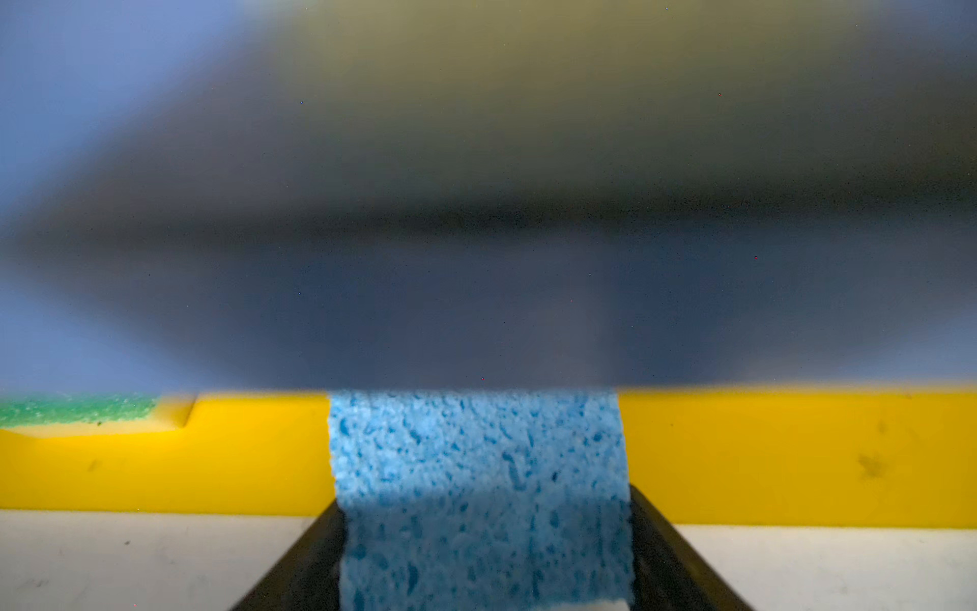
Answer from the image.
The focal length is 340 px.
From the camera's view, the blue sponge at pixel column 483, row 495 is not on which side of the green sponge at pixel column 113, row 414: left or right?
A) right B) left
B)

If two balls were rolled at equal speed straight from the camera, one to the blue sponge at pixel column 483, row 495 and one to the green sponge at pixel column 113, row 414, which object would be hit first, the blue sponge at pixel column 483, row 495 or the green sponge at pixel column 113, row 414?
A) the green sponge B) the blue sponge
B)

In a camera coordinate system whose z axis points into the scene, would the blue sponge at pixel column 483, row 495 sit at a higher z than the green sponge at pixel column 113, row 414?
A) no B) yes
A)

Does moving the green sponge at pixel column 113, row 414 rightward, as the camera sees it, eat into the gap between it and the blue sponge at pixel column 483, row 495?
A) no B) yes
B)

